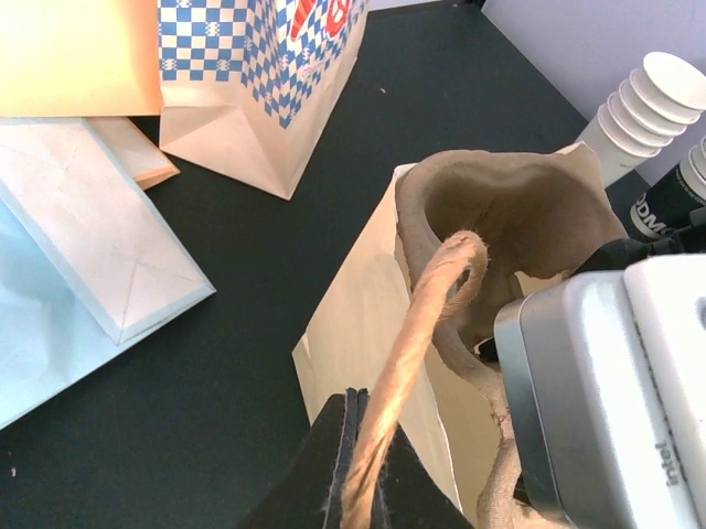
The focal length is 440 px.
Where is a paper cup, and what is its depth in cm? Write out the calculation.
Pixel: (621, 116)
Opposite edges: (607, 102), (664, 146)
Span in the image = √((664 − 607)² + (146 − 102)²) = 72 px
Physical span ≈ 8.0 cm
Depth = focal length × physical span / span in the image = 440 × 8.0 / 72 = 48.9 cm
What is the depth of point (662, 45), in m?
0.617
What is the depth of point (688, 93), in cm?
45.1
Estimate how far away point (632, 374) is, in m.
0.064
